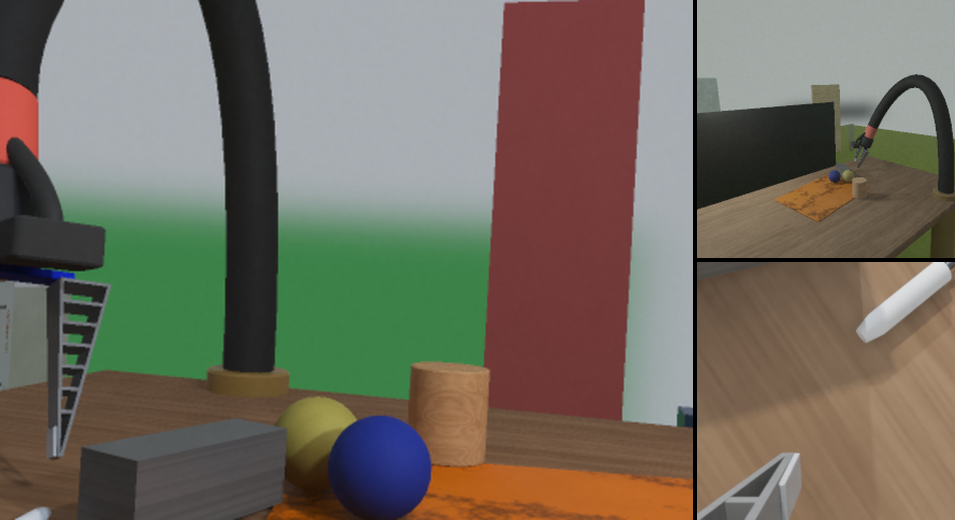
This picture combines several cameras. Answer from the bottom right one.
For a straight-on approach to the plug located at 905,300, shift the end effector 1 cm left and 5 cm up.
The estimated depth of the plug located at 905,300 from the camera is 13 cm.
